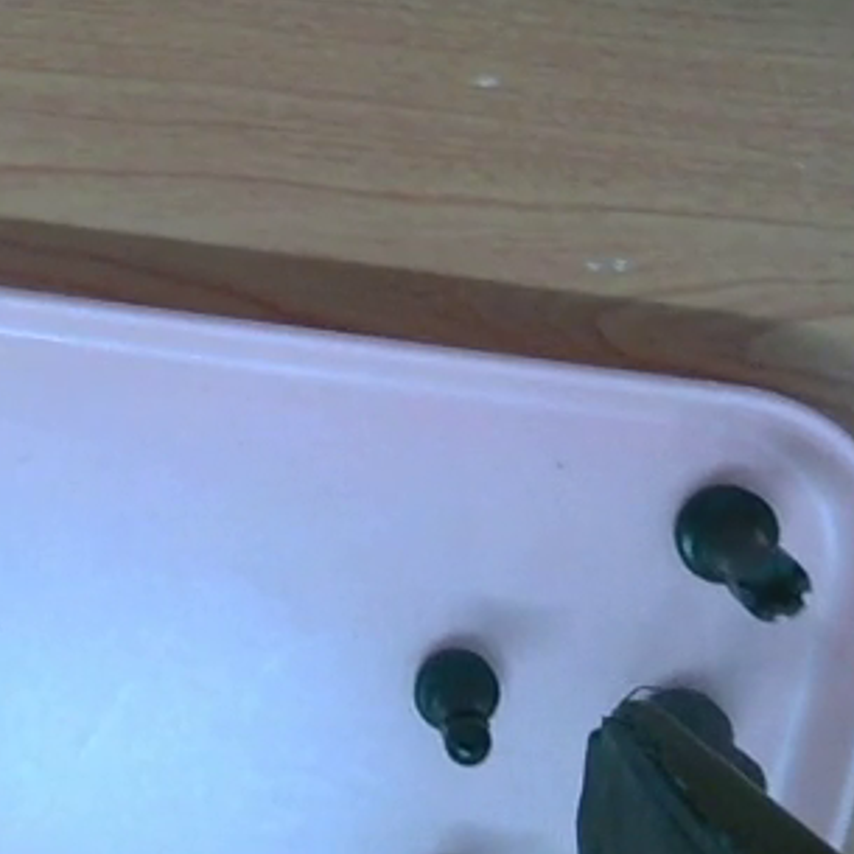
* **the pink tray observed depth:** 0.21 meters
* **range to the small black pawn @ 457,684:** 0.20 meters
